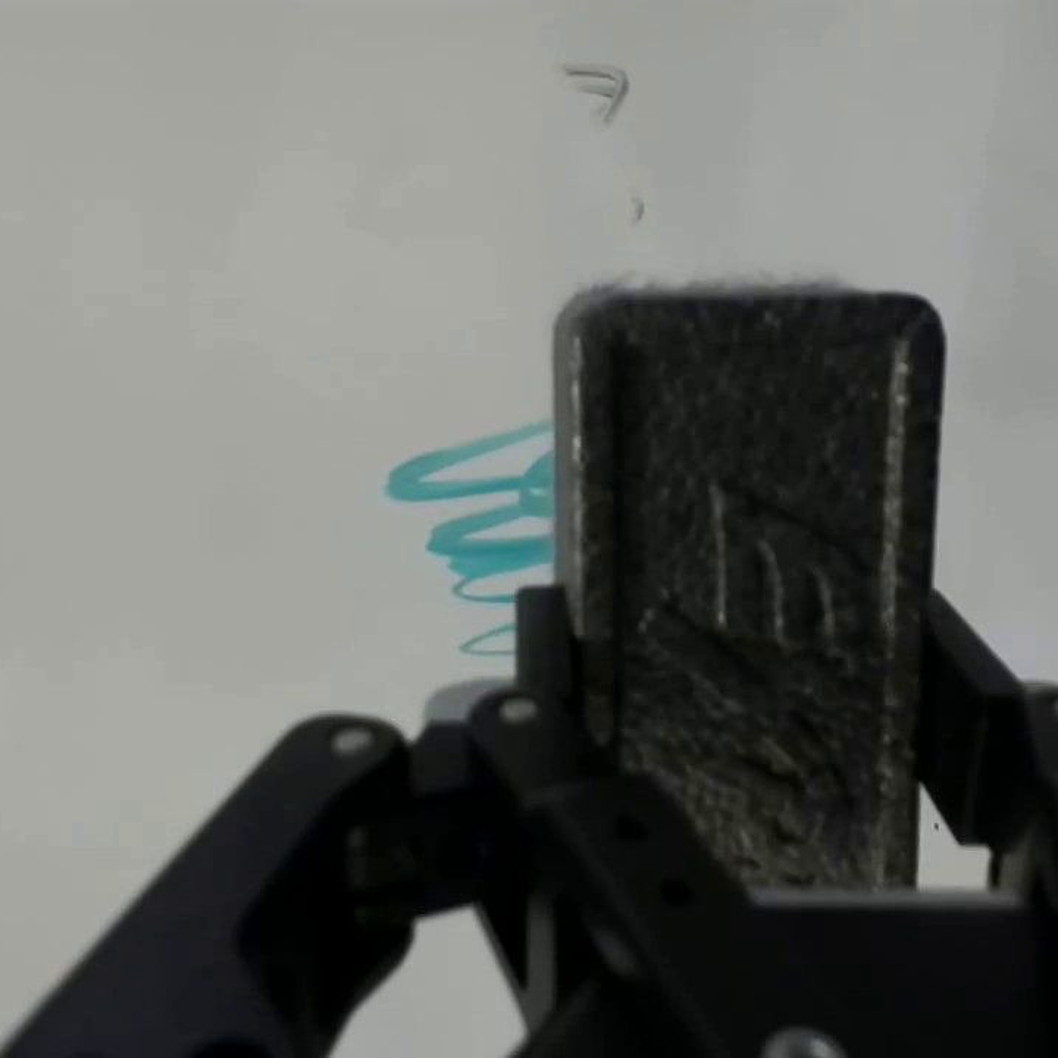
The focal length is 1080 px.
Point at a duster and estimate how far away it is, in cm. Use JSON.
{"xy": [754, 516], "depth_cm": 14.1}
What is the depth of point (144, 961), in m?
0.086
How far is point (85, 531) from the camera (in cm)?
28.2
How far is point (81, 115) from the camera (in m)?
0.276
